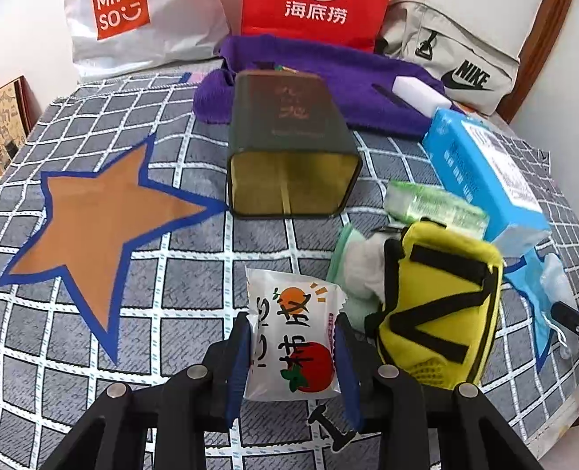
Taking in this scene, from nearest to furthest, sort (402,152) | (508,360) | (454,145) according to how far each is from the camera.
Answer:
(508,360) → (454,145) → (402,152)

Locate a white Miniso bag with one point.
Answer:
(135,8)

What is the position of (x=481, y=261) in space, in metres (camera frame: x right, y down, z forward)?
(0.117, 0.014, 0.135)

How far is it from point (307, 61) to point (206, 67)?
15.4cm

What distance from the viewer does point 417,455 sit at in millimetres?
40

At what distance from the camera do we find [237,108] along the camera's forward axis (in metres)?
0.17

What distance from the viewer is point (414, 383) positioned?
0.215ft

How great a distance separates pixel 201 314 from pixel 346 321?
8.4 cm

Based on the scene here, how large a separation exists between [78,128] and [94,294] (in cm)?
21.9

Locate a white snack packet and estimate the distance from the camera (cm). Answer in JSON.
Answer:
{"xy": [290, 333], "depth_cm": 10.4}

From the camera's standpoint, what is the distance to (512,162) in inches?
8.39

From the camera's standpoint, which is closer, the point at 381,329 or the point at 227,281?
the point at 381,329

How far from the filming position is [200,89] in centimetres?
22.6

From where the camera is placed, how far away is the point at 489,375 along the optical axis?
0.473 ft

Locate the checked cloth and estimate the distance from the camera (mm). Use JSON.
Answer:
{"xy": [188, 279], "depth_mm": 156}

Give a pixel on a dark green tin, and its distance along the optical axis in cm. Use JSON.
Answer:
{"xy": [290, 151], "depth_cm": 14.5}

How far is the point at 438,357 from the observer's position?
11.6cm

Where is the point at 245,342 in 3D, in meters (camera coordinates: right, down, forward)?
(-0.016, 0.040, 0.094)

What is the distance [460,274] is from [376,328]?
0.194 feet

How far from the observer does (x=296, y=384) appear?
0.324 feet

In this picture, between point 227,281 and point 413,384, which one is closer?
point 413,384
